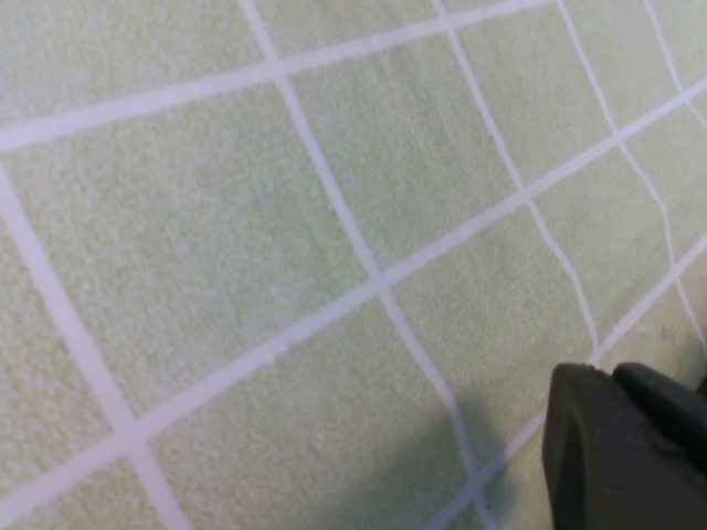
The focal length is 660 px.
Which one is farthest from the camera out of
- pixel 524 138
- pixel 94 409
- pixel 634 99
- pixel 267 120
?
pixel 634 99

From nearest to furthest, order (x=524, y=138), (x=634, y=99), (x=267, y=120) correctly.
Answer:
(x=267, y=120)
(x=524, y=138)
(x=634, y=99)

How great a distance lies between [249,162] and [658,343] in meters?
0.11

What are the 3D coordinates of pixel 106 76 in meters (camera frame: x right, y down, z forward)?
(-0.033, -0.027, 0.091)

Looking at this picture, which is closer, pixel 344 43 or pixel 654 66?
pixel 344 43

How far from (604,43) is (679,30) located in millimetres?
47

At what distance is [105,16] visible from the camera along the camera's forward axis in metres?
0.09

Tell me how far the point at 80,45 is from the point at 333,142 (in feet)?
0.13

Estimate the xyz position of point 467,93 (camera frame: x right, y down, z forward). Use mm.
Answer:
(24, -37, 137)

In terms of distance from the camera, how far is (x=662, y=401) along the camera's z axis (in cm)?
9.4

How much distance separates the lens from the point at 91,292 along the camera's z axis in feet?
0.27

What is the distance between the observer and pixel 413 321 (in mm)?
114

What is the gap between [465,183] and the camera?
0.427ft

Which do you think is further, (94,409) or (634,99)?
(634,99)

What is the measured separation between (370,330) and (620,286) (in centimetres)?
7.5

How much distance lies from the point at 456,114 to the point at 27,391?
0.09 m

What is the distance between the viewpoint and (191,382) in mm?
88

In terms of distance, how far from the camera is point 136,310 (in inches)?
3.38

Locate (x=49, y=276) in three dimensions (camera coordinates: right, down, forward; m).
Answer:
(-0.036, 0.000, 0.081)

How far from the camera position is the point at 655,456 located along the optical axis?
7.9 centimetres

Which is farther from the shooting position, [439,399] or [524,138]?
[524,138]

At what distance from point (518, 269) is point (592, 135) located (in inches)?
1.97

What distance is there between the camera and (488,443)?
0.387ft
